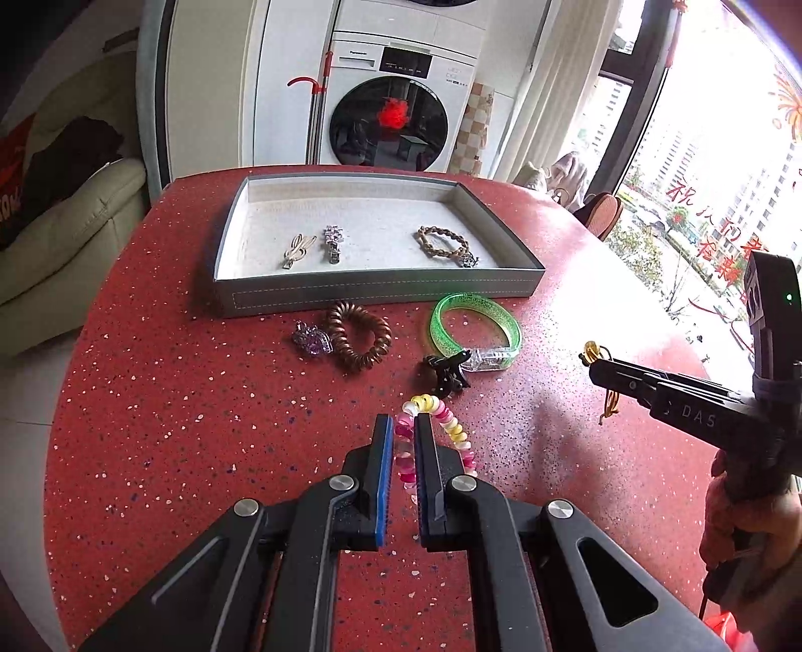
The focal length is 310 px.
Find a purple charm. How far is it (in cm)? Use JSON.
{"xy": [314, 340], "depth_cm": 19.7}
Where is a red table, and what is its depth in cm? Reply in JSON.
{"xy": [176, 427], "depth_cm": 14.7}
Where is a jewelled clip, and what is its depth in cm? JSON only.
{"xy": [331, 242], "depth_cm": 27.4}
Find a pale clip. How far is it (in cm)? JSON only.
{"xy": [297, 249], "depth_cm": 26.8}
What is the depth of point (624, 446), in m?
0.20
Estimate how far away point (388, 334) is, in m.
0.20
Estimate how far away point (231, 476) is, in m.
0.14
